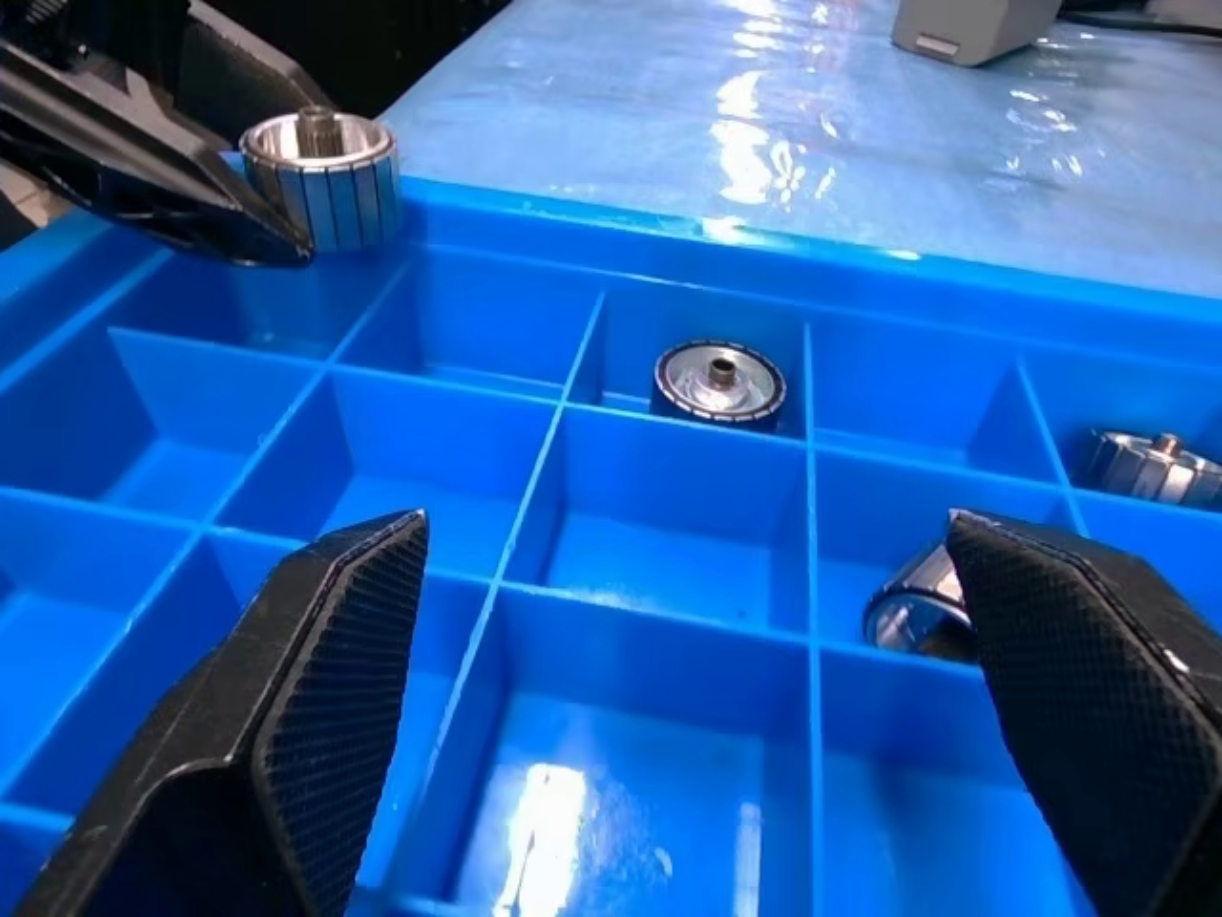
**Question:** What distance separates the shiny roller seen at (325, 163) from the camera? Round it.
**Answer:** 16 cm

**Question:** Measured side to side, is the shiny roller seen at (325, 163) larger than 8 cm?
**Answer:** No

